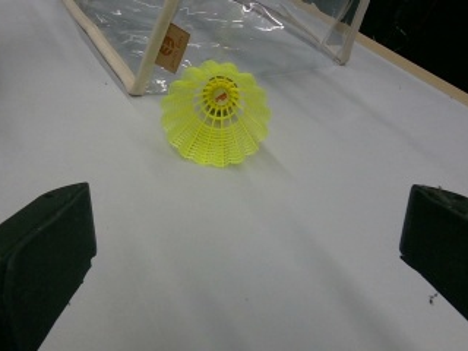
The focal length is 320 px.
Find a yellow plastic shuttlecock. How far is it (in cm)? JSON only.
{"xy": [217, 113], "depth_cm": 19.9}
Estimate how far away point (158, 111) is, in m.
0.236
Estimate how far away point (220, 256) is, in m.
0.161
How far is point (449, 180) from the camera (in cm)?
23.8
